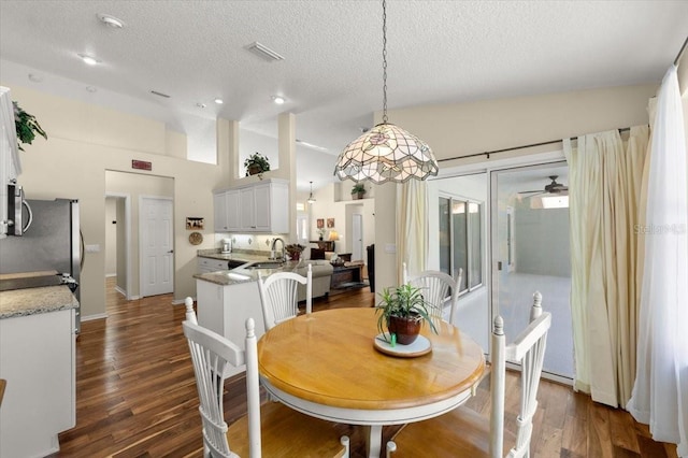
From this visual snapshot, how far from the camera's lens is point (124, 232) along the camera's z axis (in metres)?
6.36

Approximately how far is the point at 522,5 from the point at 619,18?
526mm

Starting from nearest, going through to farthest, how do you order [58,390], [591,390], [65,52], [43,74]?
1. [58,390]
2. [591,390]
3. [65,52]
4. [43,74]

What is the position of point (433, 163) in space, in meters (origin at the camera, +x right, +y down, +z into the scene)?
(0.55, -0.40, 1.86)

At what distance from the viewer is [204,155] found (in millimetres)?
6664

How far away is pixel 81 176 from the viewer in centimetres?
447

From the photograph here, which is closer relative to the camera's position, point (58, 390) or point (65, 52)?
point (58, 390)

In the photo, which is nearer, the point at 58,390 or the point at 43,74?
the point at 58,390

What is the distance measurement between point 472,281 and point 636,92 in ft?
8.67

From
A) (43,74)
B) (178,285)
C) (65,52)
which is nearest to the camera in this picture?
(65,52)

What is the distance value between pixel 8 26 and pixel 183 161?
2.89m

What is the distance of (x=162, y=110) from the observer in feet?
17.0

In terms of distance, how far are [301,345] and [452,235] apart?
3.19 metres

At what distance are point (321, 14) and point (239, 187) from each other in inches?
153

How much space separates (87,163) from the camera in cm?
452

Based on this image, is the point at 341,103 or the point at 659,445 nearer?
the point at 659,445

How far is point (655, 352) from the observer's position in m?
1.97

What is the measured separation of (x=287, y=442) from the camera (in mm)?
1296

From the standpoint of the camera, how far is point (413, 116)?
3.71m

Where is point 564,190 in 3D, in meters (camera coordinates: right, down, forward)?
(2.02, -0.35, 2.80)

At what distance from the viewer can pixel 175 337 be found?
386 cm

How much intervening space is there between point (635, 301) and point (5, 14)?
563 cm

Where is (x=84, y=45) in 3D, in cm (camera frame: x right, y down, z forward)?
(-256, -181, 301)
